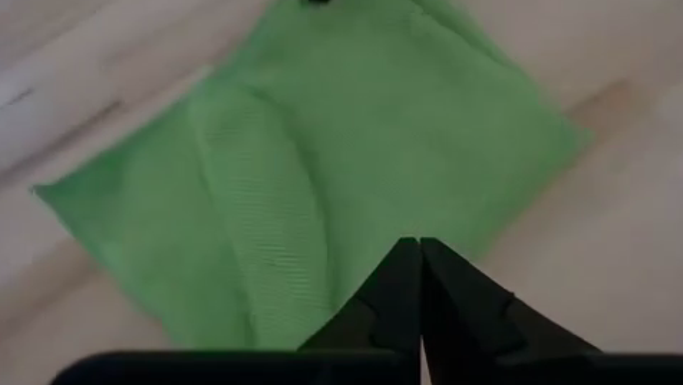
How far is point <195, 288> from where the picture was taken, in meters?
Roughly 0.218 meters.
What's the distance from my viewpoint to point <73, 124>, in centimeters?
Roughly 26.1 centimeters.
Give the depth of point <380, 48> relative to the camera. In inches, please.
Roughly 8.7 inches.
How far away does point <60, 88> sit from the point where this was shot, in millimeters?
Roughly 268 millimeters.
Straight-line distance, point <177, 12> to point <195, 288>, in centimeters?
Roughly 15.5 centimeters.
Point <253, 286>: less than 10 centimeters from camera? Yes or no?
No.
